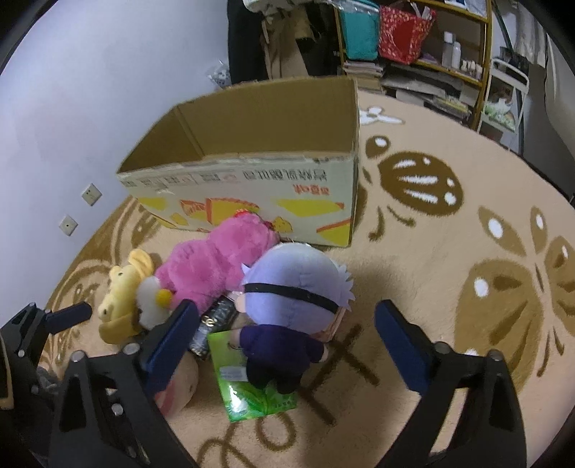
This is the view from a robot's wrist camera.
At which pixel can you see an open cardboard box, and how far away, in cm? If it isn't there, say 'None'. (252, 180), 14.9 cm
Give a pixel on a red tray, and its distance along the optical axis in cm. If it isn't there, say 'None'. None
